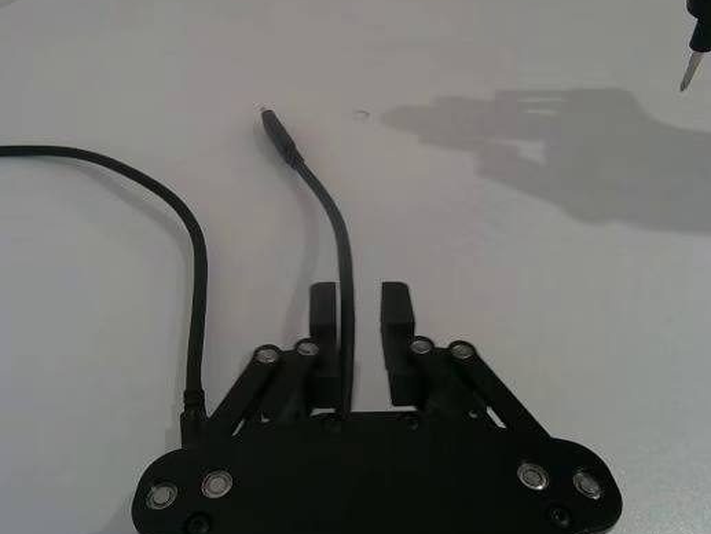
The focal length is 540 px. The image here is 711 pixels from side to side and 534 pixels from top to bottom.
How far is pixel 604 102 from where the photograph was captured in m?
0.291

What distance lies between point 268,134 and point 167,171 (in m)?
0.052

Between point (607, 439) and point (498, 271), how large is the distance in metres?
0.072

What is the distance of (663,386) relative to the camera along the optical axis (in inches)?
7.39

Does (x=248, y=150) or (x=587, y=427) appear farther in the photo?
(x=248, y=150)

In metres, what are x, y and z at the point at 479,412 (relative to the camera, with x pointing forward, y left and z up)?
(0.131, -0.029, -0.035)

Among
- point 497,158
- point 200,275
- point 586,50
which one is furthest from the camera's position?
point 586,50

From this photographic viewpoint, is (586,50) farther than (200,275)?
Yes

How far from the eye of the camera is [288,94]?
0.293 meters

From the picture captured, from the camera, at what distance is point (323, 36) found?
0.333 m

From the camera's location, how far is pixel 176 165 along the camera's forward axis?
25.5 cm

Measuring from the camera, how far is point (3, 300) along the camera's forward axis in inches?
8.08

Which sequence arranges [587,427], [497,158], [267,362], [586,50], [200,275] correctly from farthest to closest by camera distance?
[586,50], [497,158], [200,275], [587,427], [267,362]

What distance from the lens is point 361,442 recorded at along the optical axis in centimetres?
11.0

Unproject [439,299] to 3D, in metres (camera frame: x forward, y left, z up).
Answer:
(0.209, -0.032, -0.012)

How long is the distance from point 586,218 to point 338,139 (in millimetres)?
121

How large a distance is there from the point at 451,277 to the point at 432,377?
0.262ft

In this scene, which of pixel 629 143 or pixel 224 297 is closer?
pixel 224 297

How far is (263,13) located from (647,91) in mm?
240

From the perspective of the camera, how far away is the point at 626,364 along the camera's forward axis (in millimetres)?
193

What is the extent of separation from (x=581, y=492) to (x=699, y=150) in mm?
232

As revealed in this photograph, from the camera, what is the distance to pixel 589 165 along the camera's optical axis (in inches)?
10.19

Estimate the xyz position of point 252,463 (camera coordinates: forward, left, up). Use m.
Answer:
(0.105, 0.020, -0.038)
